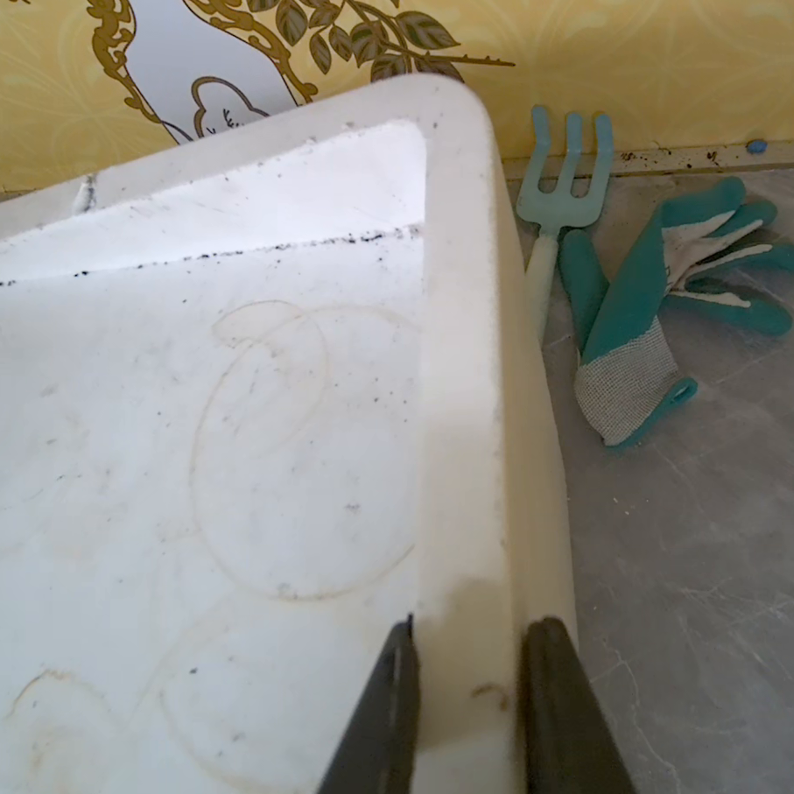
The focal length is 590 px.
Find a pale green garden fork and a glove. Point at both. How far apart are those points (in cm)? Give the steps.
Pale green garden fork: at (553, 209), depth ≈ 44.4 cm
Glove: at (699, 238), depth ≈ 37.7 cm
Gap in the image plane ≈ 8.7 cm
Depth gap = 44.4 - 37.7 = 6.7 cm
Total distance = √(gap in the image plane² + depth gap²) = √(8.7² + 6.7²) = 11.0 cm
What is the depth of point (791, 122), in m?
0.422
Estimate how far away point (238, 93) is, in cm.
46.6
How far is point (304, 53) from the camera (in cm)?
42.7
